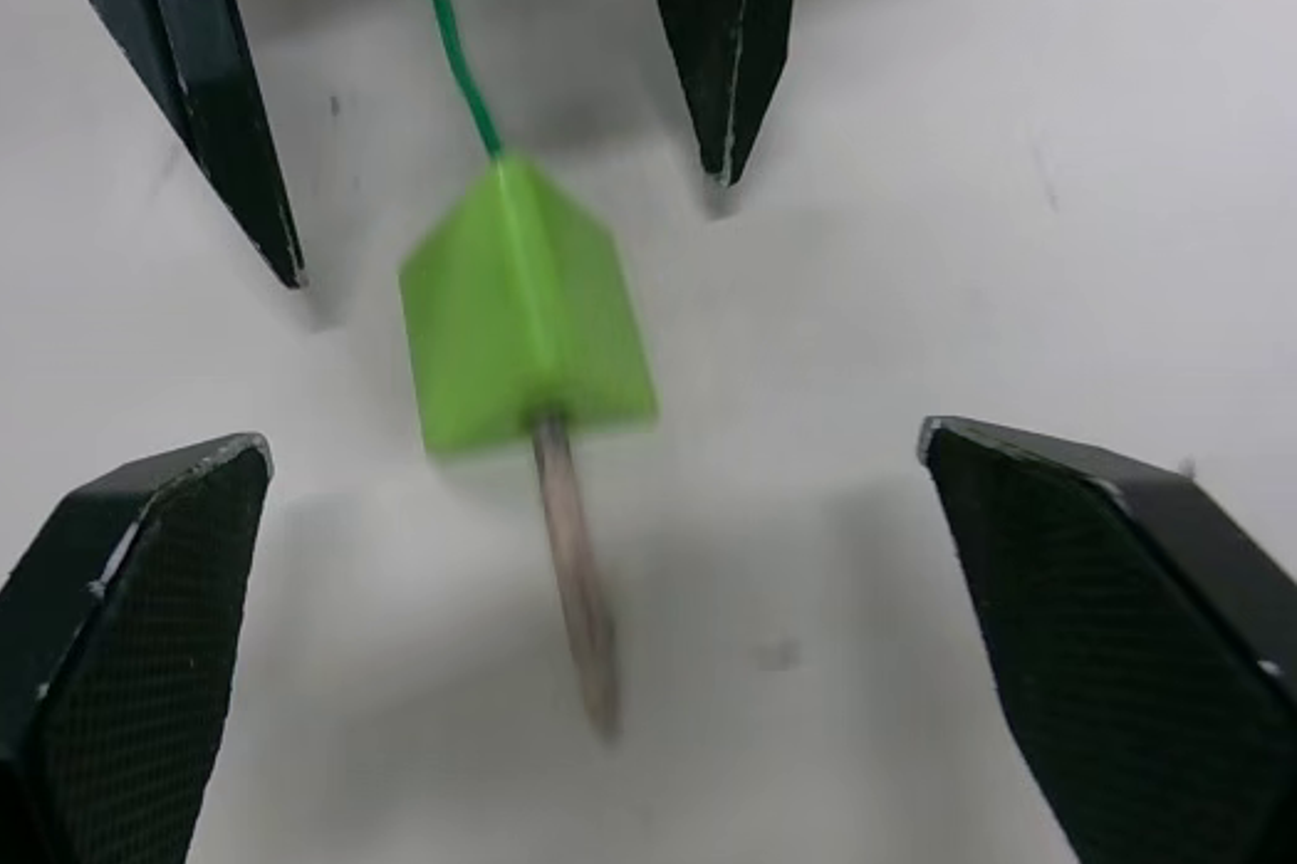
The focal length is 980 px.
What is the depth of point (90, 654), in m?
0.061
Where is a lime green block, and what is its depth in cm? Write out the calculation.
Pixel: (513, 288)
Edge pixels: (495, 161), (539, 414)
Span in pixels = sqrt((539 - 495)^2 + (414 - 161)^2) = 257 px
Actual span ≈ 3.2 cm
Distance = focal length * actual span / span in pixels = 980 * 3.2 / 257 = 12.2 cm
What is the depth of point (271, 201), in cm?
11.7
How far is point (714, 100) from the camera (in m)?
0.127
